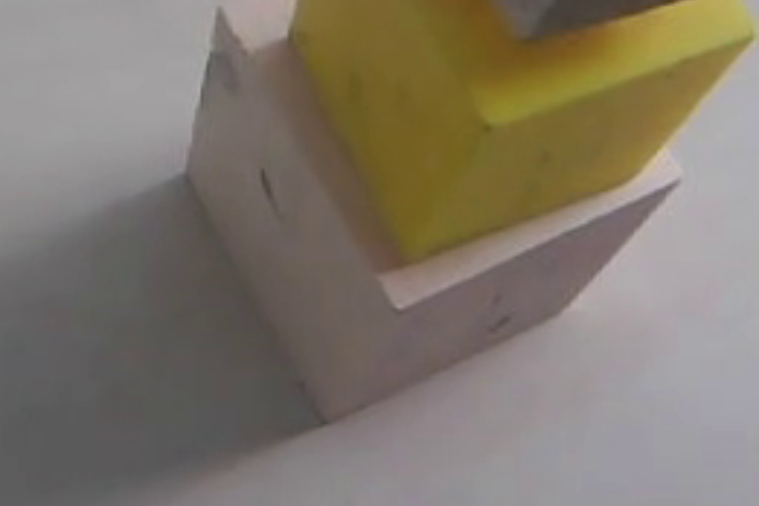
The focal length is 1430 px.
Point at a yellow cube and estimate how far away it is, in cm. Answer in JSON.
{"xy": [475, 129], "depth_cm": 25.0}
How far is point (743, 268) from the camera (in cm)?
40.9
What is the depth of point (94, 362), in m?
0.360
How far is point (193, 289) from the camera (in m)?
0.374
